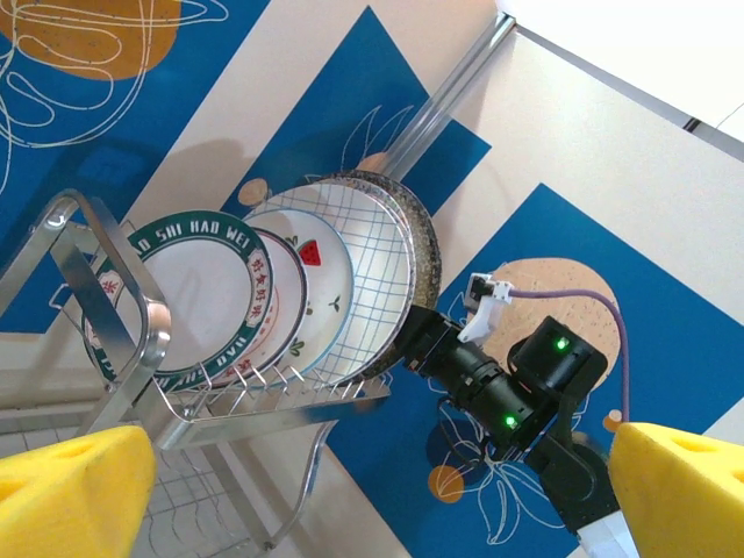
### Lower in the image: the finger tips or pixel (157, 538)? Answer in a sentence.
In the image, pixel (157, 538) appears lower than the finger tips.

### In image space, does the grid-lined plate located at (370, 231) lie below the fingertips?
No.

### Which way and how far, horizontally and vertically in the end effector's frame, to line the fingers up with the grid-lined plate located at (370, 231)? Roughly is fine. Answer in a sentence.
It's 8mm left and 108mm down in the gripper's frame.

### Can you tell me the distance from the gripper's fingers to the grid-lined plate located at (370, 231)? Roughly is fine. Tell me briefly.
About 441mm.

